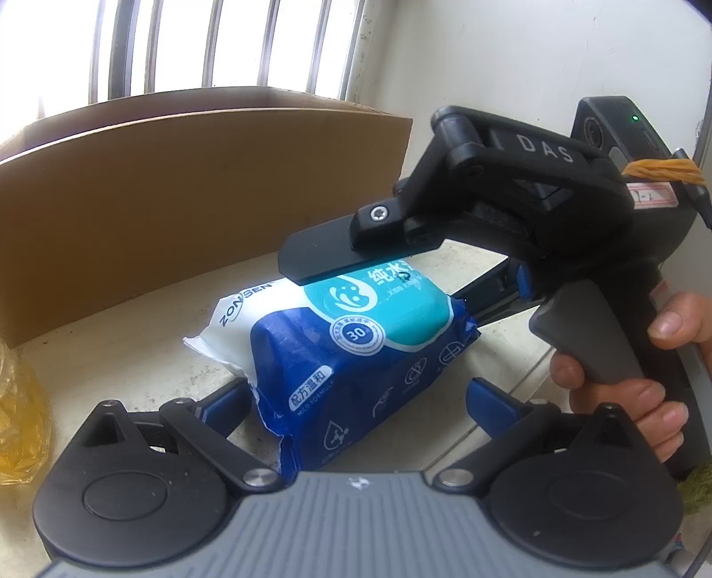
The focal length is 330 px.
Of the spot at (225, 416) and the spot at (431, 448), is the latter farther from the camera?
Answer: Yes
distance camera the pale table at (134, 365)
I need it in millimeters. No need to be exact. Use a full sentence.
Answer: From the look of it, the pale table at (134, 365) is 149 mm from the camera.
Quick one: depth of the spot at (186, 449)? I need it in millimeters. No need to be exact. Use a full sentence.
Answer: From the look of it, the spot at (186, 449) is 74 mm from the camera.
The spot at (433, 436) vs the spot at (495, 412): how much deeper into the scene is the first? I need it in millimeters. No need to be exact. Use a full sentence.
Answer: Measured from the camera, the spot at (433, 436) sits behind the spot at (495, 412) by 40 mm.
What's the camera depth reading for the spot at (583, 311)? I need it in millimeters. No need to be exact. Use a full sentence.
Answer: The camera is separated from the spot at (583, 311) by 108 mm.
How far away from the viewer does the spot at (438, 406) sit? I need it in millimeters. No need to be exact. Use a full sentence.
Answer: The estimated depth of the spot at (438, 406) from the camera is 160 mm.
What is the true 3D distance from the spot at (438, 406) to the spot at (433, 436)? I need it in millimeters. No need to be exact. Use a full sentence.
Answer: The segment joining the spot at (438, 406) and the spot at (433, 436) has a length of 18 mm.
